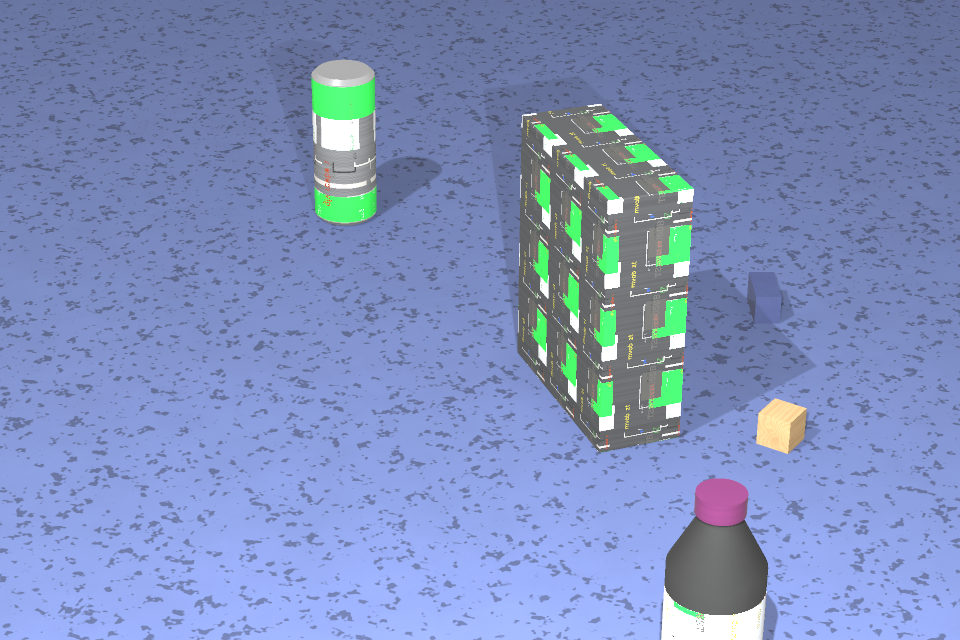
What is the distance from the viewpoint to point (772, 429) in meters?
1.65

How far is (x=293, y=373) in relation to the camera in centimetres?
174.4

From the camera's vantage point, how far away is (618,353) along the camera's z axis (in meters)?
1.61

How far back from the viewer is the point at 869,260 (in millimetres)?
1922

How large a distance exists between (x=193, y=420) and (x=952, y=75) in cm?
96.2

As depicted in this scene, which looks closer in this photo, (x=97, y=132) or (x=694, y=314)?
(x=694, y=314)

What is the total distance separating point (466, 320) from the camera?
182.2 centimetres

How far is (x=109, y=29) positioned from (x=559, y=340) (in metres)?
0.88

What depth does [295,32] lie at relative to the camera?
237.3cm

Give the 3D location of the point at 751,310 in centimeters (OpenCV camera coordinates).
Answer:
(21.6, -0.8, 183.5)

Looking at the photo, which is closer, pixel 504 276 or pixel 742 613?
pixel 742 613

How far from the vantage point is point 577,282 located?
1631mm

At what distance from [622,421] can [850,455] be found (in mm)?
165

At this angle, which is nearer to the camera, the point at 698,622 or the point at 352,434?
the point at 698,622

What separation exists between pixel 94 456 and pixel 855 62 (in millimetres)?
1005

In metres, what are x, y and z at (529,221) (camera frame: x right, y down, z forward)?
(0.037, -0.073, 1.703)

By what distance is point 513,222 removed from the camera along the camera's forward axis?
1.98 m
